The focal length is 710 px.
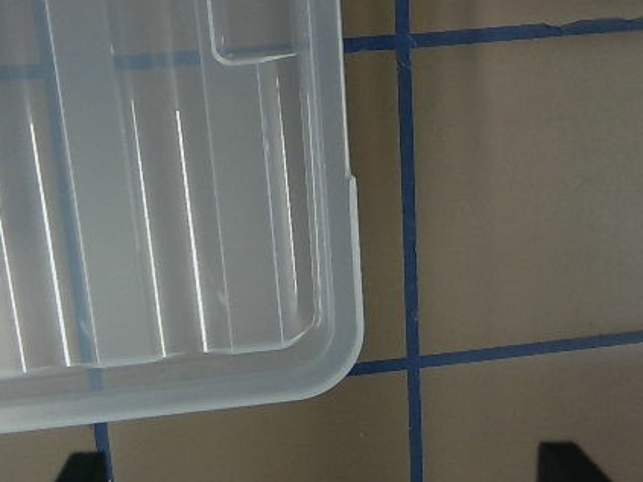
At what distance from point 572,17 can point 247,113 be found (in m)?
0.24

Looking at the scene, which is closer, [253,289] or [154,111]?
[154,111]

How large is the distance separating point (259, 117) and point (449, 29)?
14.6cm

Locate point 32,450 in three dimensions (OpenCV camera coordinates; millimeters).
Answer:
(-217, 158, 524)

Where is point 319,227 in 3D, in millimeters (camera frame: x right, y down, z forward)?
(-1, -7, 338)

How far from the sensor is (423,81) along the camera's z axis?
1.649 feet

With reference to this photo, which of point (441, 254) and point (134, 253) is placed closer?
point (134, 253)

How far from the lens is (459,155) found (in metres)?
0.52

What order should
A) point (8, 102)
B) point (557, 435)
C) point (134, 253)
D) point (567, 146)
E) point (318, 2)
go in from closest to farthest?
point (318, 2)
point (8, 102)
point (134, 253)
point (567, 146)
point (557, 435)

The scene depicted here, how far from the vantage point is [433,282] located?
1.775 feet

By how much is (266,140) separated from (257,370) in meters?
0.20

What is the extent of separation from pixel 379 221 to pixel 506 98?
0.13m

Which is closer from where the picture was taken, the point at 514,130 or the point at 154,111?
the point at 154,111

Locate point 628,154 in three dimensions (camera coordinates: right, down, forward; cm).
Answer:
(22.7, -6.5, 54.2)

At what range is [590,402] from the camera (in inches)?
23.14

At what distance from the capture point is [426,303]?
0.55 m

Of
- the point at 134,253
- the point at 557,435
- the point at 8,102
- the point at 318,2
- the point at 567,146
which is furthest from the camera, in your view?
the point at 557,435

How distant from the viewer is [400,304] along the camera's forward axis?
541 millimetres

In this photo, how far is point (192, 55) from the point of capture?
47.2 cm

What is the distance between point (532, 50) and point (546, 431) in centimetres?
29.8

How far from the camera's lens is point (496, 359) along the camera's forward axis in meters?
0.56

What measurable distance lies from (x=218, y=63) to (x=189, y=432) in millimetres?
277

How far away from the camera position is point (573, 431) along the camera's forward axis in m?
0.59
